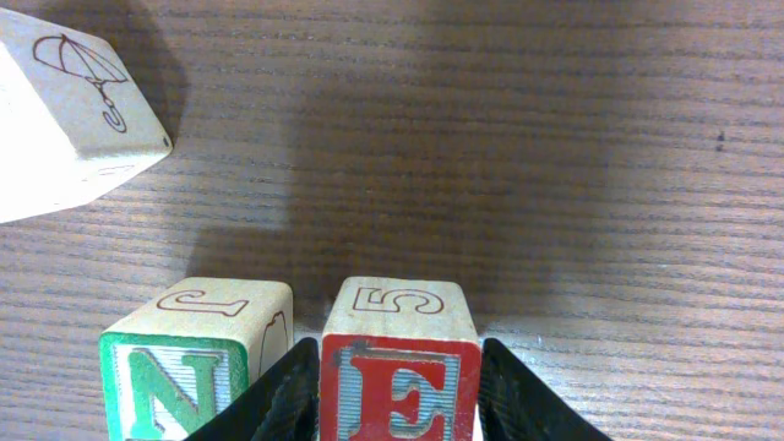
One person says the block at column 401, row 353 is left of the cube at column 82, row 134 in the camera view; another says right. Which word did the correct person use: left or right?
right
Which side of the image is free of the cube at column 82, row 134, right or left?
right
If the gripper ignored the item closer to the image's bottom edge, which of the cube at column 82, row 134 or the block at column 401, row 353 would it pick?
the cube
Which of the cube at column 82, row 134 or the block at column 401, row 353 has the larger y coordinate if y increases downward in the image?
the block
